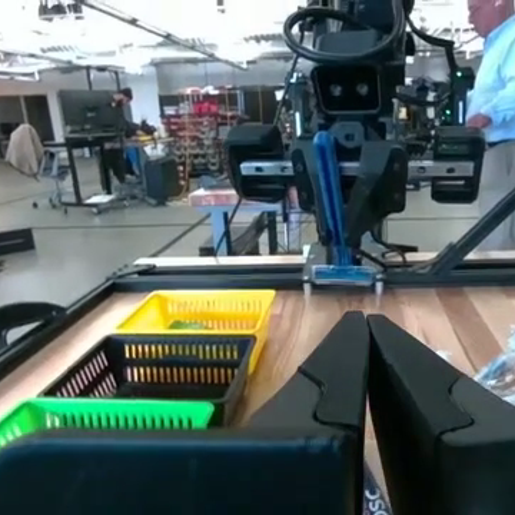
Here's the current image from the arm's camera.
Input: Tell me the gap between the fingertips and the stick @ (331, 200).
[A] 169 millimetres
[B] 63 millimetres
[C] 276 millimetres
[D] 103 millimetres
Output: A
